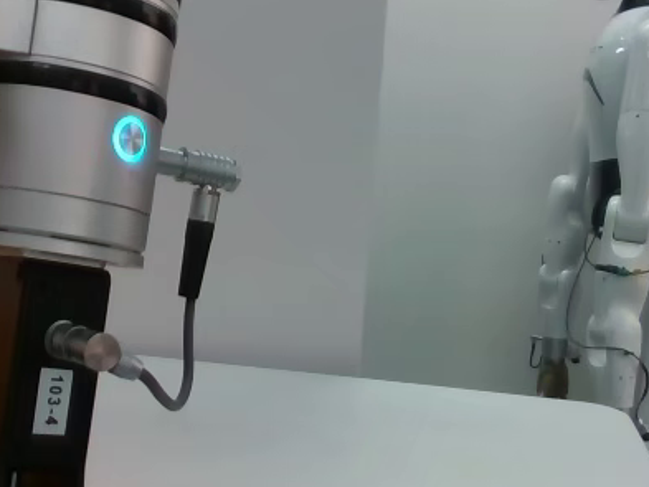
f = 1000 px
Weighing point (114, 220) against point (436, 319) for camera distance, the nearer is point (114, 220).
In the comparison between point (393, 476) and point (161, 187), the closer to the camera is point (393, 476).
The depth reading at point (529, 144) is two hundred fifty-three centimetres.
